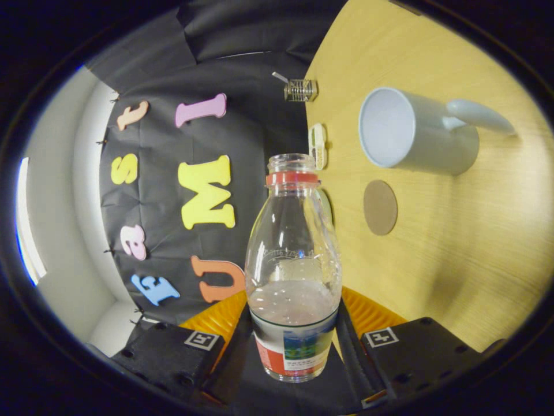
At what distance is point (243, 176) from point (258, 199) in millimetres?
134

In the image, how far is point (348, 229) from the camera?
409 millimetres

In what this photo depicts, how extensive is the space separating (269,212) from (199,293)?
1.093 meters

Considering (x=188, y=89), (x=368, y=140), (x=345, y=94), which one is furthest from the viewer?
(x=188, y=89)

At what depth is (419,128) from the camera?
0.087m

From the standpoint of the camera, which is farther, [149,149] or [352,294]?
[149,149]

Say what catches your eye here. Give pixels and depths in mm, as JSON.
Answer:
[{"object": "open bottle", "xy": [292, 260], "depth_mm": 93}]

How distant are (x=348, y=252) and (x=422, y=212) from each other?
270 millimetres

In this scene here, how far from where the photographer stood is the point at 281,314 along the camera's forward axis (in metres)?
0.088

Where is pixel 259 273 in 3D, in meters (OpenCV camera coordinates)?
(-0.010, 0.041, 0.097)

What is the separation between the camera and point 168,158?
2.742 ft

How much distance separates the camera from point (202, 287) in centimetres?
91.9

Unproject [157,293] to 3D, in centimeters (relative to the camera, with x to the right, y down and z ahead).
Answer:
(-82.6, 64.3, 95.8)

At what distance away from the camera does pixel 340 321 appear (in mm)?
91

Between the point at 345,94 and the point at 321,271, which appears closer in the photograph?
the point at 321,271

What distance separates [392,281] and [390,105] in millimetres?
262

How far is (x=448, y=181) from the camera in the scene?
124 mm

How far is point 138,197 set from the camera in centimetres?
88.0
